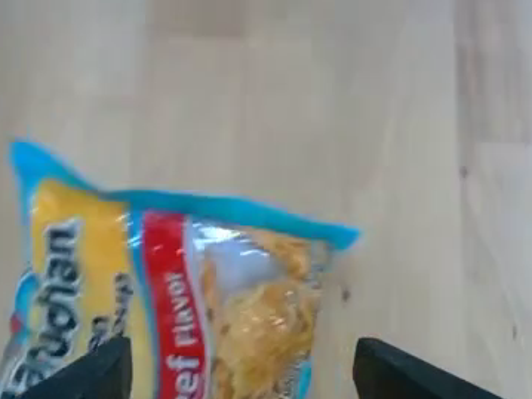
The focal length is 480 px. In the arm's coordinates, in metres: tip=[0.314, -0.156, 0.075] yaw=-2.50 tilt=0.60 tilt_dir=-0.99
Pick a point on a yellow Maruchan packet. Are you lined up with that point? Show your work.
Yellow Maruchan packet: at (184, 272)
Going straight down, the gripper lands at: (223, 366)
Gap right in the picture ≈ -0.012 m
Gap up in the picture ≈ 0.029 m
Picture right, in the arm's axes = (cos(yaw), sin(yaw)) = (cos(-2.50), sin(-2.50)) = (-0.801, -0.598)
Picture up, in the arm's axes = (-sin(yaw), cos(yaw)) = (0.598, -0.801)
Move = gap right * picture right + gap up * picture up = -0.012 * (-0.801, -0.598) + 0.029 * (0.598, -0.801) = (0.027, -0.016) m
Target = tip + move = (0.314, -0.156) + (0.027, -0.016) = (0.341, -0.172) m
Length of the move = sqrt(0.027^2 + (-0.016)^2) = 0.031 m
Lined up (within 0.02 m)? 0.031 >= 0.02, so no
